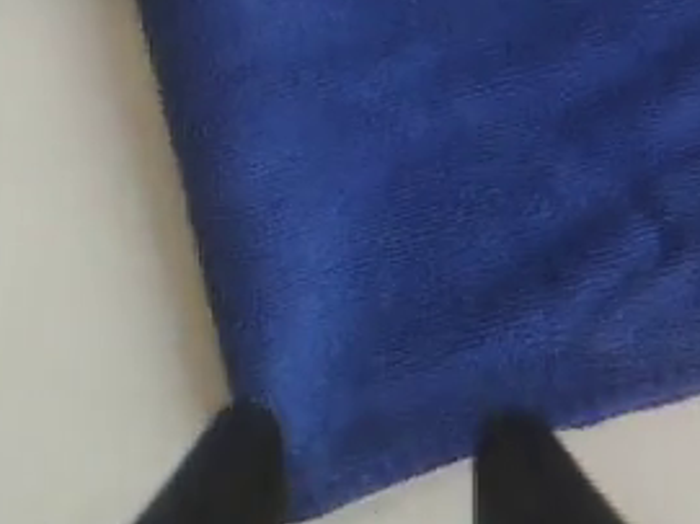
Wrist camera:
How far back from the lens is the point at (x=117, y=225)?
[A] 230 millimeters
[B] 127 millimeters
A

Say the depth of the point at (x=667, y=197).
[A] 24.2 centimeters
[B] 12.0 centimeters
A

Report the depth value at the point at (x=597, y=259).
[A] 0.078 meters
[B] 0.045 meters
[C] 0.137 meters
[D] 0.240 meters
D

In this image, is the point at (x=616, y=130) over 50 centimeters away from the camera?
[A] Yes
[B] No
B

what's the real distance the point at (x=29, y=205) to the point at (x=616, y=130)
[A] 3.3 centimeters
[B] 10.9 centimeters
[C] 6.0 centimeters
B

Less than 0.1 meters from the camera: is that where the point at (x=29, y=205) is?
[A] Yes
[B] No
B

